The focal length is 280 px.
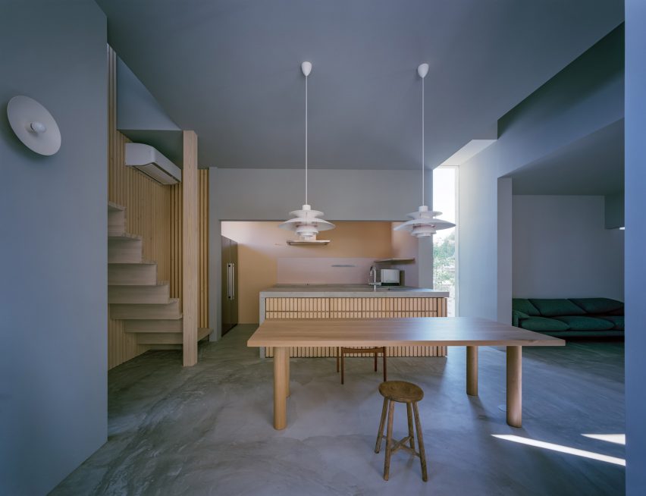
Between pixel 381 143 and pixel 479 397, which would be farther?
pixel 381 143

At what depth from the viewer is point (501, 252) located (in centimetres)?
454

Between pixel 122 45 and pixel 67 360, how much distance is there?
2.46m

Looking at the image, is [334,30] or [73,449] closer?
[73,449]

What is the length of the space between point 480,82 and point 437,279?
4226 mm

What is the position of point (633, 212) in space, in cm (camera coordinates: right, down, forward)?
(117, -13, 105)

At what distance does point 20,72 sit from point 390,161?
4305 mm

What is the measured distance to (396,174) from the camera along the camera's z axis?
5.16 meters

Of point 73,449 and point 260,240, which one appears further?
point 260,240

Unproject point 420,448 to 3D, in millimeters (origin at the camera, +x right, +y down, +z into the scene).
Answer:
(624, 1285, 1791)

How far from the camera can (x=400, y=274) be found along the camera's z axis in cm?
582

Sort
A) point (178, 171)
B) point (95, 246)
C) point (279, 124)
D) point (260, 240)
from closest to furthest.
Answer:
point (95, 246) < point (279, 124) < point (178, 171) < point (260, 240)

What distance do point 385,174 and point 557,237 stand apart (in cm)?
390

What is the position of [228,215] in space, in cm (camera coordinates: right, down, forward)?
(-169, -58, 501)

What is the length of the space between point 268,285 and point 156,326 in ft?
9.14

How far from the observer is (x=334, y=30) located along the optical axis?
2180mm

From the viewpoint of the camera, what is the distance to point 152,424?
239cm

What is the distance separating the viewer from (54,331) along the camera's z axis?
166 centimetres

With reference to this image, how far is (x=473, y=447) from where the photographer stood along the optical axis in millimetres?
2070

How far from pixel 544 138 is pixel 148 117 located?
5222mm

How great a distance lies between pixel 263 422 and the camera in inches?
94.7

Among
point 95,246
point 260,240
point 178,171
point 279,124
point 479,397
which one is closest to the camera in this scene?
point 95,246

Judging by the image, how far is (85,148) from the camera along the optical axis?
1926mm
